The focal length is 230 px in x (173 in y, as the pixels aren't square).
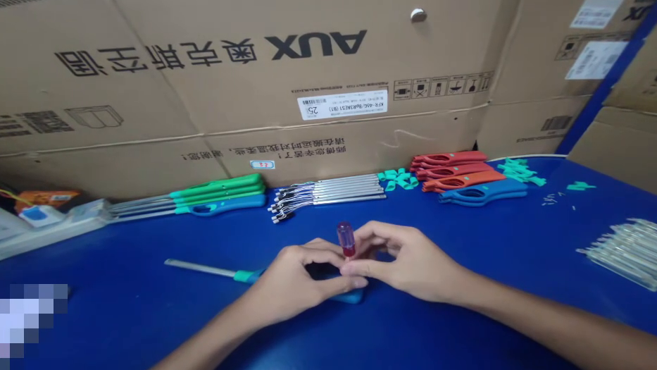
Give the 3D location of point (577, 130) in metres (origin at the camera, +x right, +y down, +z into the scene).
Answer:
(0.531, -0.151, 0.415)

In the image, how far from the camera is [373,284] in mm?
275

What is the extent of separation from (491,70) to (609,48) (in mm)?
209

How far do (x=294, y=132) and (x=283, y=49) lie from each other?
15.9 cm

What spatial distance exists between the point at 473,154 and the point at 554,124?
0.200 m

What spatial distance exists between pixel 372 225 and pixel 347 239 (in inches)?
1.40

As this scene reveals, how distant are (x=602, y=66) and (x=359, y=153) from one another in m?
0.479

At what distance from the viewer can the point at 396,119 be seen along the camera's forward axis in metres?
0.374

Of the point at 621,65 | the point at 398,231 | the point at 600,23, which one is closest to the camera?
the point at 398,231

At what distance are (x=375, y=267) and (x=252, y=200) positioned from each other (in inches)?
11.67

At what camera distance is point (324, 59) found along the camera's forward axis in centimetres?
28.9

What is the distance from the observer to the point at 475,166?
1.388ft

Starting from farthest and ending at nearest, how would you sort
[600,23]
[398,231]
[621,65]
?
1. [621,65]
2. [600,23]
3. [398,231]

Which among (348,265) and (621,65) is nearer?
(348,265)

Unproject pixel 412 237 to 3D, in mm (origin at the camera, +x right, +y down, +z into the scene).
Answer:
(80, 64, 215)

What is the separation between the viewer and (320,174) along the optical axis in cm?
47.9

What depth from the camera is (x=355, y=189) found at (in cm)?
44.3

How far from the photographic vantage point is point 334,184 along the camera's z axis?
46.3 centimetres

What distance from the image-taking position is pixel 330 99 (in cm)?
33.9

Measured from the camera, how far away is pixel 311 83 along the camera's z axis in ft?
1.036

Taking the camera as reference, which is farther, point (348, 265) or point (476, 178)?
point (476, 178)

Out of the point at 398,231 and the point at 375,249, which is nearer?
the point at 398,231

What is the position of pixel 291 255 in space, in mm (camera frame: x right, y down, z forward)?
(-35, 92, 248)
